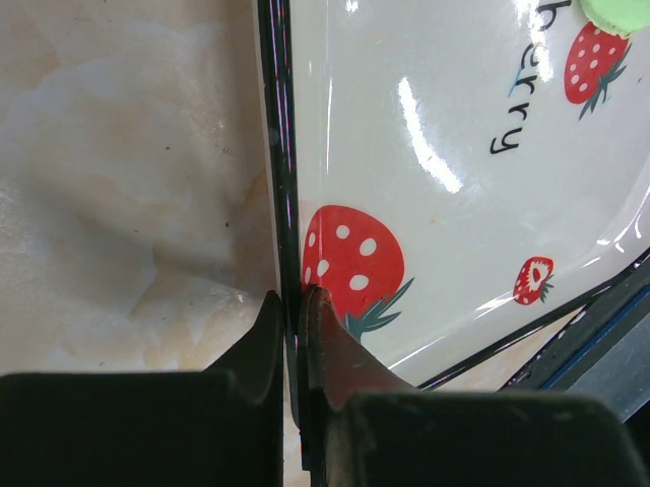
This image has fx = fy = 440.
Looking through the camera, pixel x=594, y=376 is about 45 cm away.
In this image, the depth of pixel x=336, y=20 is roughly 11 cm.
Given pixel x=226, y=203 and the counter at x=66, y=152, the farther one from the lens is pixel x=226, y=203.
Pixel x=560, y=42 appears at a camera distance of 15 cm.
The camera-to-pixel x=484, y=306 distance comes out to 24 cm.
